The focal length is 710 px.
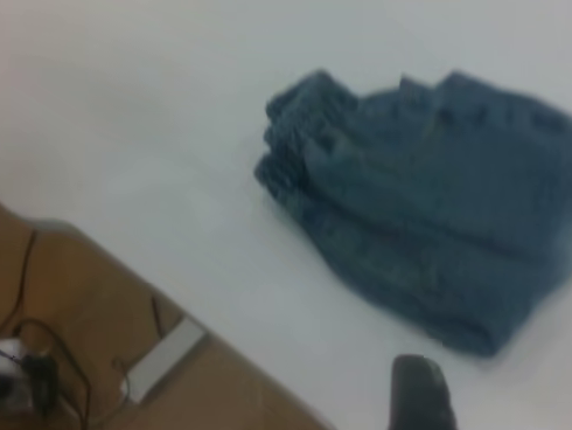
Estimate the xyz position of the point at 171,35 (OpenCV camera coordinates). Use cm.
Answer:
(-12.1, -18.9, 75.4)

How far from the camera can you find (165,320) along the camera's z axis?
5.379 ft

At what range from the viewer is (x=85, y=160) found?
668mm

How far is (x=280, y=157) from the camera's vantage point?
1.919ft

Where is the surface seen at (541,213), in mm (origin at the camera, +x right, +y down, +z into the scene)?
(195, -1, 540)

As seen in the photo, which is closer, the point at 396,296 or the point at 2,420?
the point at 396,296

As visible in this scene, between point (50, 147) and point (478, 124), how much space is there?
0.40 meters

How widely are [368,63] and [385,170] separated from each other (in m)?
0.15

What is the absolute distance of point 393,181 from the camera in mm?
566

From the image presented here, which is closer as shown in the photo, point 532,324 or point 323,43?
point 532,324

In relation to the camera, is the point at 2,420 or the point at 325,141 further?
the point at 2,420

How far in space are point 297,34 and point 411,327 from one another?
347 mm

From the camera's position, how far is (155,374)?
1566 mm

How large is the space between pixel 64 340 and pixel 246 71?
1.15 meters

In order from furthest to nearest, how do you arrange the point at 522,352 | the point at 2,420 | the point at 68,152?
the point at 2,420
the point at 68,152
the point at 522,352

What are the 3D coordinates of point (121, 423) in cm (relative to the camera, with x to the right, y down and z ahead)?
(-34.5, 43.9, 151.5)

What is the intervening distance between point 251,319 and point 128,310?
119.3 centimetres

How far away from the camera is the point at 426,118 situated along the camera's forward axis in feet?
2.02

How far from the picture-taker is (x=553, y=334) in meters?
0.49

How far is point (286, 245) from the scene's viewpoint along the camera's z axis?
0.58 metres

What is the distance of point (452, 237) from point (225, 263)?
181 millimetres

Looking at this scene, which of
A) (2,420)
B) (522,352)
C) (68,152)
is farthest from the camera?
(2,420)

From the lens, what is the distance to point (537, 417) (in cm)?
46.4
